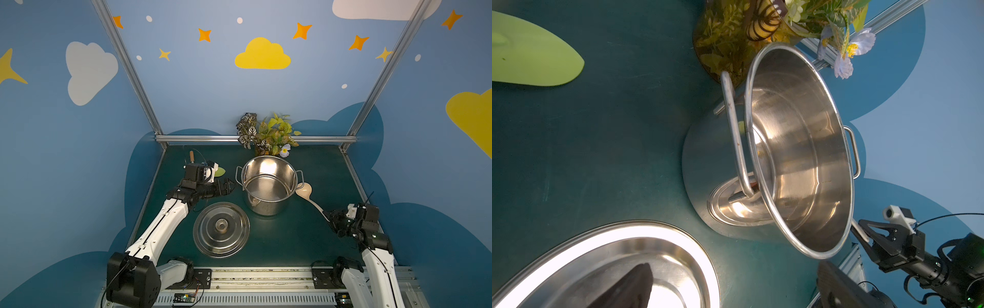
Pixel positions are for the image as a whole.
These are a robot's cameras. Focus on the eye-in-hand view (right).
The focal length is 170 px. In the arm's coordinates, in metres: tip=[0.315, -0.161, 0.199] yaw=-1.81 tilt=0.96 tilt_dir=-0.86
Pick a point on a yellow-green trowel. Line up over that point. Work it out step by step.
Yellow-green trowel: pixel (531, 53)
Where the gripper would land: (649, 228)
Gap right in the image ≈ -0.141 m
Gap up in the image ≈ 0.179 m
Image right, in the arm's axes = (cos(yaw), sin(yaw)) = (cos(-1.81), sin(-1.81)) = (-0.237, -0.972)
Image up, in the arm's axes = (-sin(yaw), cos(yaw)) = (0.972, -0.237)
Move = gap right × image right + gap up × image up = -0.141 × (-0.237, -0.972) + 0.179 × (0.972, -0.237) = (0.207, 0.095) m
Goal = tip + move = (0.315, -0.161) + (0.207, 0.095) = (0.522, -0.066) m
Distance to move = √(0.207² + 0.095²) = 0.228 m
Lined up before the move (within 0.02 m)? 0.228 ≥ 0.02, so no
